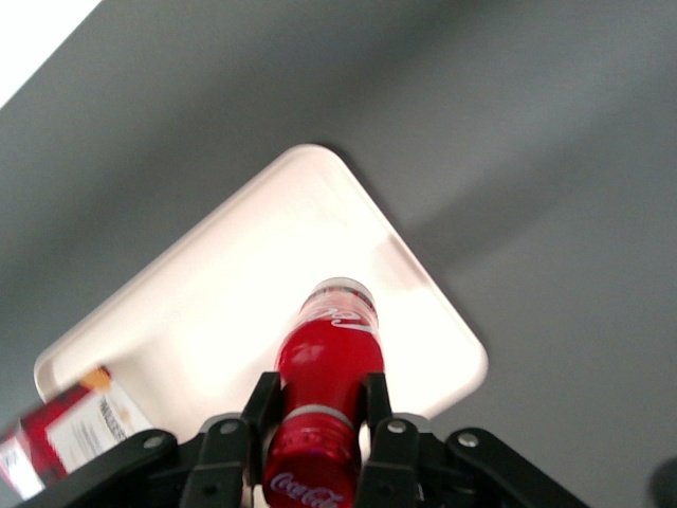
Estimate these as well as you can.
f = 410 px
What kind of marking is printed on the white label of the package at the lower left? A barcode
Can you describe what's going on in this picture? A black gripper at the bottom of the view has a red Coca-Cola container between its fingers, above a pale rectangular tray with rounded corners. The tray sits on a plain grey surface. A red package with a white label is partly visible at the lower left.
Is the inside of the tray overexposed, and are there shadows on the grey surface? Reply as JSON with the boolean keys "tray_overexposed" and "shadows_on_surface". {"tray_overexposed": true, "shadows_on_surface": true}
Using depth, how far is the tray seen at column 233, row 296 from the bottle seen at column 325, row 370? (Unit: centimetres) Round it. approximately 24 cm
